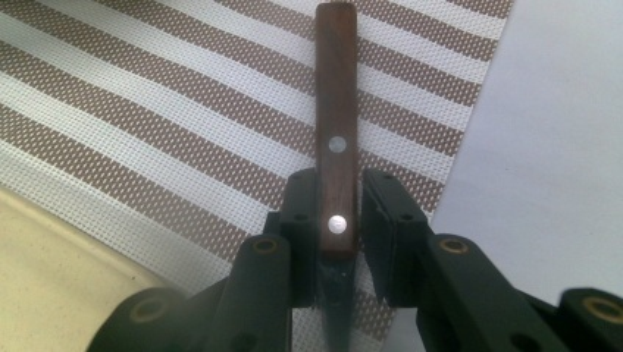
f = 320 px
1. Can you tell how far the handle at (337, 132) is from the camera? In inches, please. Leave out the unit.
3.6
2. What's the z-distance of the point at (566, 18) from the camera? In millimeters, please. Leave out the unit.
131
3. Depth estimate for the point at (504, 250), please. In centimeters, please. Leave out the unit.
10.5
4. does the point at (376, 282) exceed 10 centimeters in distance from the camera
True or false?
false
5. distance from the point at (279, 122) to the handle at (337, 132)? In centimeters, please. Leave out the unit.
3.5
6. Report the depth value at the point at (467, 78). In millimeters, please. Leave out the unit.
123
